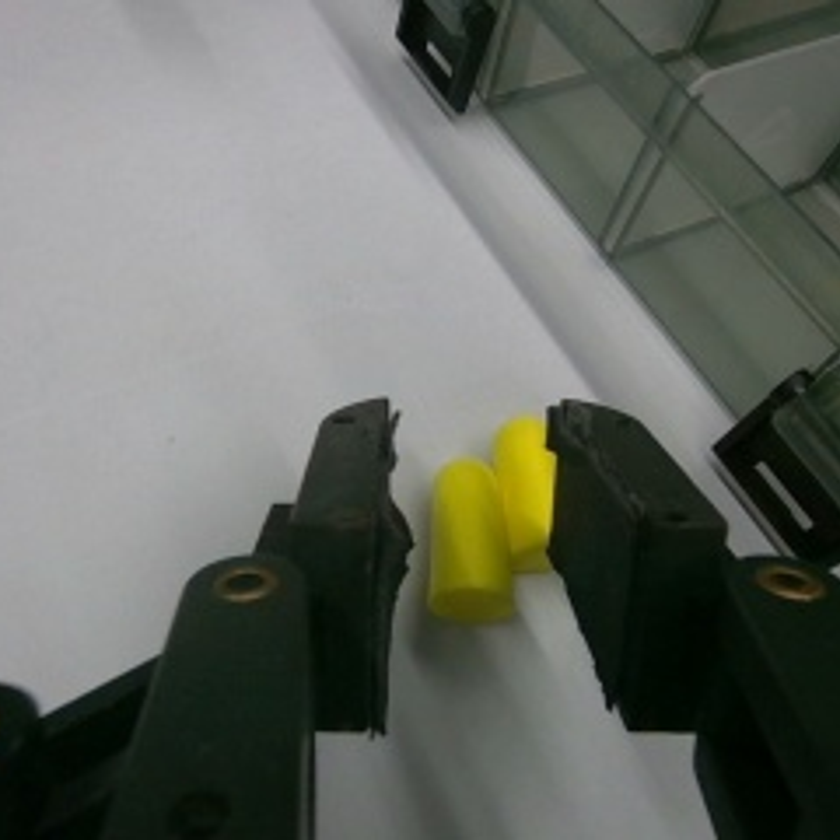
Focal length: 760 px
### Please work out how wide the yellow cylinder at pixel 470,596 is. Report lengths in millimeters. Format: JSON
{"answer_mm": 11}

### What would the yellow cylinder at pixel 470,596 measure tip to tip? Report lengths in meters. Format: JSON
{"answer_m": 0.025}

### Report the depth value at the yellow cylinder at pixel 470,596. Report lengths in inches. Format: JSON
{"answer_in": 4.3}

